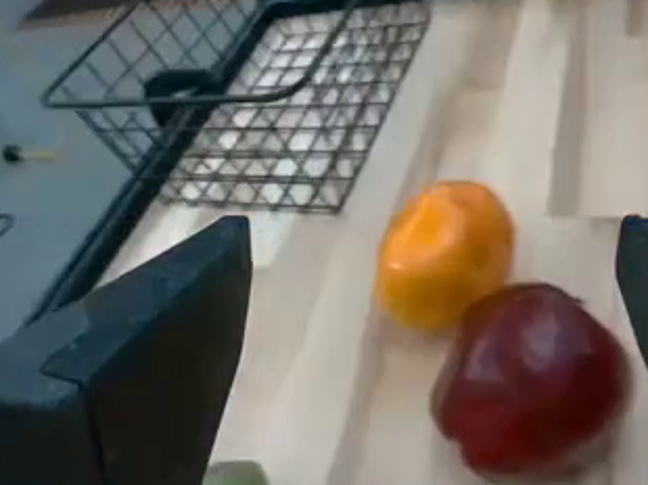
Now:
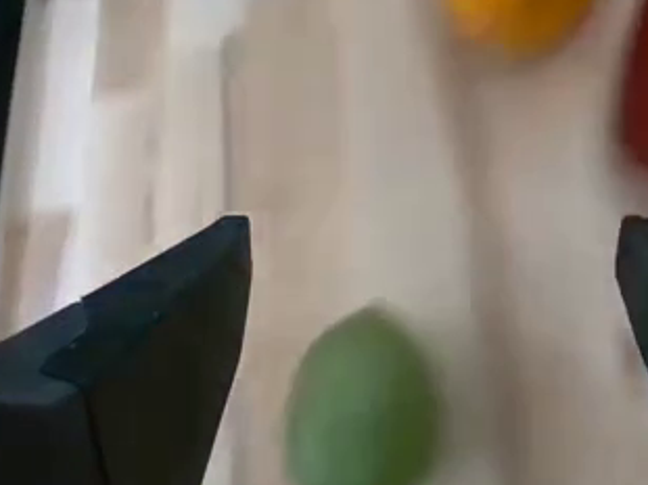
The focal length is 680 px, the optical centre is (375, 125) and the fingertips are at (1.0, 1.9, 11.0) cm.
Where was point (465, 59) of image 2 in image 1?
[384, 327]
